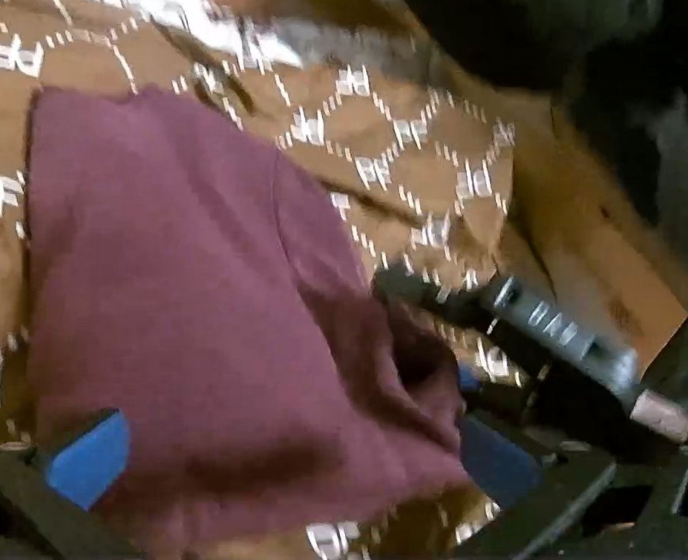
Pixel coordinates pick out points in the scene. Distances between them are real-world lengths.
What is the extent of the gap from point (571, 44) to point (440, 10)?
12.1 cm

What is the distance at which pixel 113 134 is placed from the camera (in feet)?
0.98

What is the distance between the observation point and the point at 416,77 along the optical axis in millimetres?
568

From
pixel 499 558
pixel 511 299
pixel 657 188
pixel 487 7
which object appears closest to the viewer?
pixel 499 558

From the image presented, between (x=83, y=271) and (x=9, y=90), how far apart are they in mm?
146

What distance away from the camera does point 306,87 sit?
46.4 centimetres

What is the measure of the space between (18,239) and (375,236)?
274mm

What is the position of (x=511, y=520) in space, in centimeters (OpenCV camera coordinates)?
(2.5, 3.5, 7.3)

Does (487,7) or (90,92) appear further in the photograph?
(487,7)

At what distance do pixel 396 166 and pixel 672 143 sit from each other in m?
0.28

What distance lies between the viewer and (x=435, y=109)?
51.0 cm

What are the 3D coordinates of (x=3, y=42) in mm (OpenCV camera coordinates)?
(-214, -153, 279)

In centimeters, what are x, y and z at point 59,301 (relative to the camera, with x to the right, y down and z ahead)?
(-12.2, 0.9, 21.6)

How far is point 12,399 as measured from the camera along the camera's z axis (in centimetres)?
20.5

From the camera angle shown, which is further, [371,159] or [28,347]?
[371,159]

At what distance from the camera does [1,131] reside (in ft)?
0.86

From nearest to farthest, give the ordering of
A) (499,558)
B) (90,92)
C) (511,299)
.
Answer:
(499,558), (511,299), (90,92)

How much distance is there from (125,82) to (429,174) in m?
0.27

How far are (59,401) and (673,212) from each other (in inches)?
21.08

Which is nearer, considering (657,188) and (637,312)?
(657,188)

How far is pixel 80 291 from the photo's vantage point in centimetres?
22.0

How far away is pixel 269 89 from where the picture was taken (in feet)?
1.42

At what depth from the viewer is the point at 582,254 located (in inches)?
23.38
